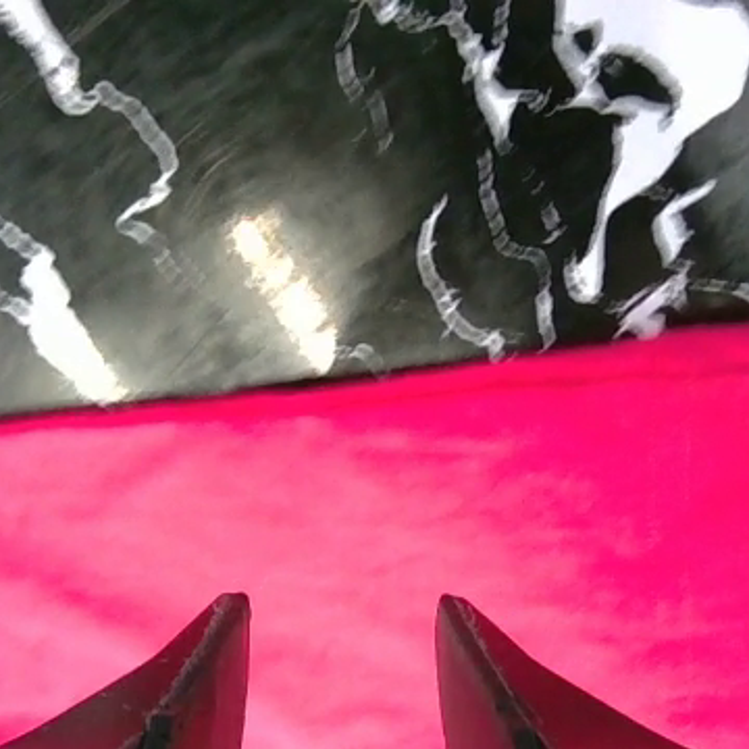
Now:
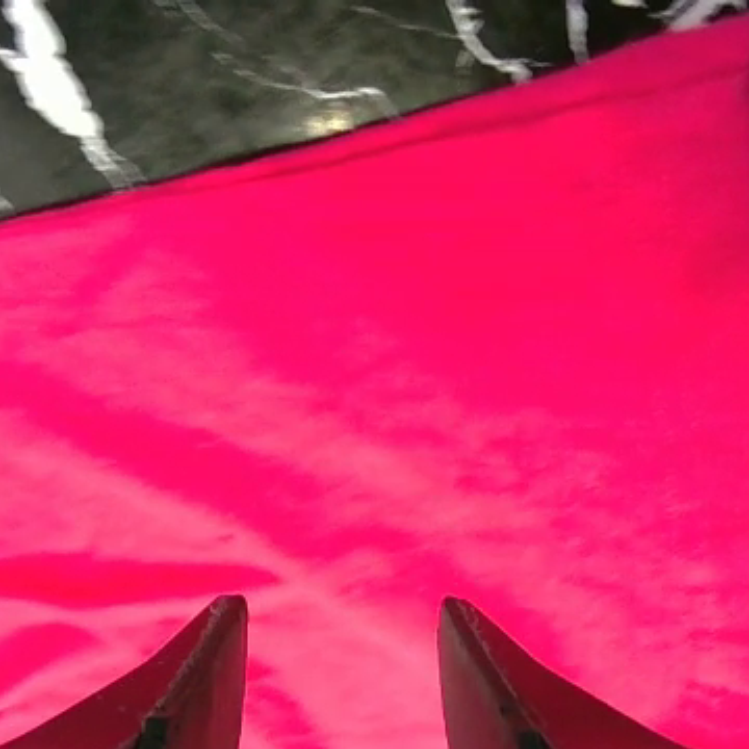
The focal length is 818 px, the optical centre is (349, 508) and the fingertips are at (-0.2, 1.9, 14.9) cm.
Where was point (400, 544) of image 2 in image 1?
[403, 715]
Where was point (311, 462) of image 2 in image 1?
[322, 644]
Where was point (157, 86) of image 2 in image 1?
[163, 339]
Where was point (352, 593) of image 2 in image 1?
out of view
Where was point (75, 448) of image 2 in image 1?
[77, 618]
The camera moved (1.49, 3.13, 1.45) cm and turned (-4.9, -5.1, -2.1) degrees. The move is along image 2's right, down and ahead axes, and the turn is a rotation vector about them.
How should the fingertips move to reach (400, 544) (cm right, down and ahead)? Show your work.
Same point in image 1: (403, 715)
Lens distortion: small
Without the rotation = (403, 715) rotated by (4.9, 5.1, 2.1) degrees = (469, 647)
Shift in y = 647 - 544 = 103 px
Pixels from centre = 647 - 508 = 139 px
Depth = (focal length * move down - pixels from centre * move ahead) / shift = (818 * 3.13 - 139 * 1.45) / 103 = (2560.34 - 201.55) / 103 = 2358.79 / 103 = 22.9 cm
Right of the camera = (x - centre x) * depth / focal length = (400 - 349) * 22.9 / 818 = 1.4 cm
Down from the camera = (y - centre y) * depth / focal length = (544 - 508) * 22.9 / 818 = 1.0 cm
From the fingertips = (right, down, depth) - fingertips = (1.4, 1.0, 22.9) - (-0.2, 1.9, 14.9) = (1.6, -0.9, 8.0) cm
Between the fingers? no
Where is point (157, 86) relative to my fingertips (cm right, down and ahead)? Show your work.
Same point in image 1: (163, 339)
Lens distortion: small
Without the rotation = (163, 339) rotated by (4.9, 5.1, 2.1) degrees = (243, 262)
Shift in y = 262 - 86 = 176 px
Pixels from centre = 262 - 508 = -246 px
Depth = (focal length * move down - pixels from centre * move ahead) / shift = (818 * 3.13 - (-246) * 1.45) / 176 = (2560.34 - (-356.7)) / 176 = 2917.04 / 176 = 16.6 cm
Right of the camera ≈ -4.0 cm
Down from the camera ≈ -8.7 cm
From the fingertips = (right, down, depth) - fingertips = (-4.0, -8.7, 16.6) - (-0.2, 1.9, 14.9) = (-3.8, -10.6, 1.7) cm
Between the fingers? no
